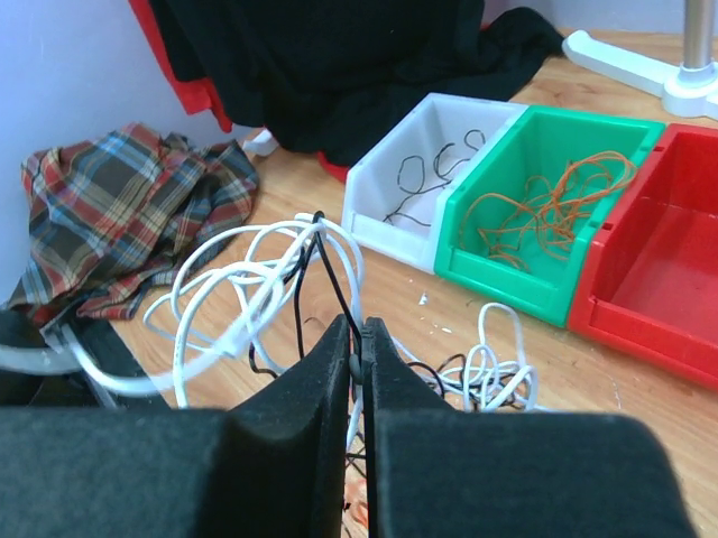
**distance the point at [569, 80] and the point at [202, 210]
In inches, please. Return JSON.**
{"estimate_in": 18.9}

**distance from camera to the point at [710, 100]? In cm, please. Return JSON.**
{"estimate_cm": 44.8}

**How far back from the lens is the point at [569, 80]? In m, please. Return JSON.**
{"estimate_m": 0.583}

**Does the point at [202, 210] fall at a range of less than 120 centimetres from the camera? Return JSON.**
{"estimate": true}

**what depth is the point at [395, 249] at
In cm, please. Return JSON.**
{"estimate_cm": 44.8}

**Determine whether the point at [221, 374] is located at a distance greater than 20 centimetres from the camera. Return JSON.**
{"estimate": true}

